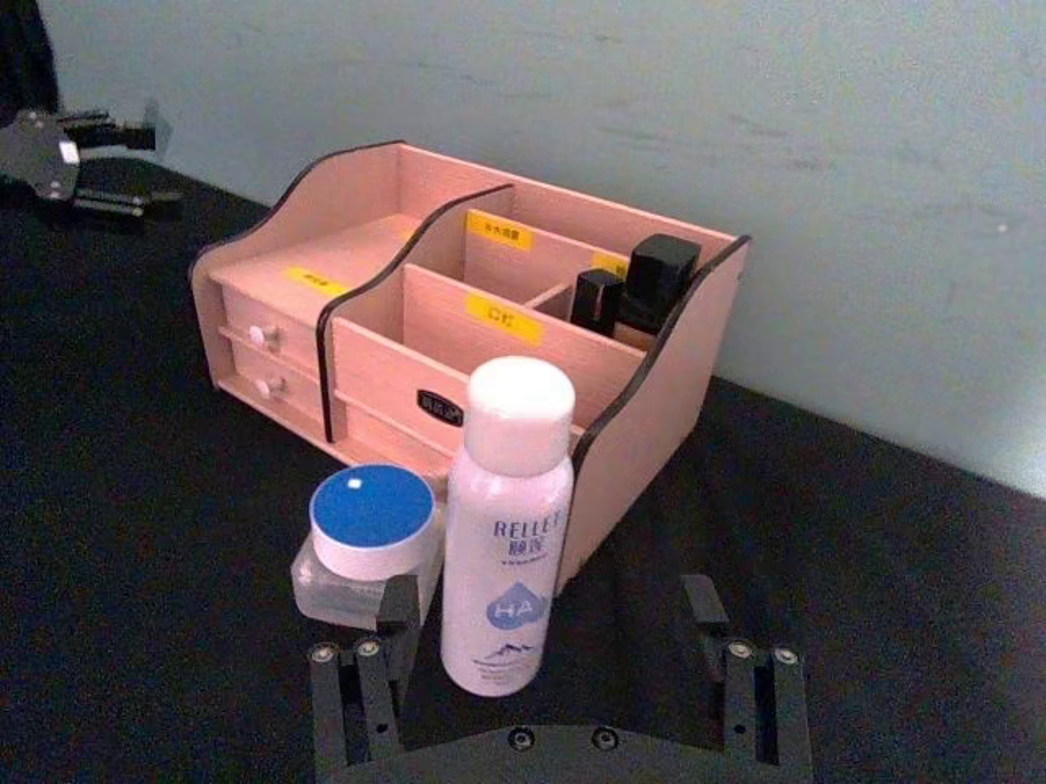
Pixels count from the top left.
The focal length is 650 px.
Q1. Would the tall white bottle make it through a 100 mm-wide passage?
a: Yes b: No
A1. a: Yes

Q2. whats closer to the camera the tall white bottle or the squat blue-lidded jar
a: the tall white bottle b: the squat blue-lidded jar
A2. a: the tall white bottle

